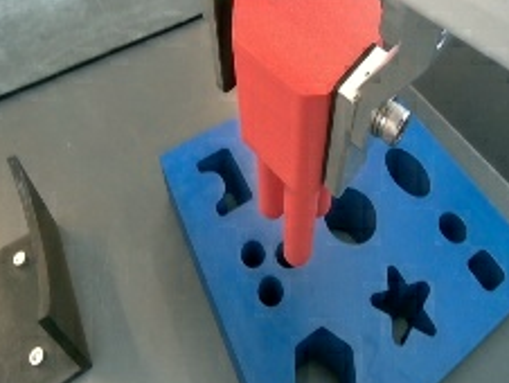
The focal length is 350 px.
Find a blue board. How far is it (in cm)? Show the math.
Location: (413, 269)
Edges: (220, 324), (497, 216)
Span in the image = √((497 − 220)² + (324 − 216)²) = 297 px
Actual span ≈ 23.1 cm
Distance = focal length × actual span / span in the image = 350 × 23.1 / 297 = 27.2 cm
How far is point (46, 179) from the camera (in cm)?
35.7
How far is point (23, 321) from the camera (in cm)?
28.1
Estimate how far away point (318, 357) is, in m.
0.269
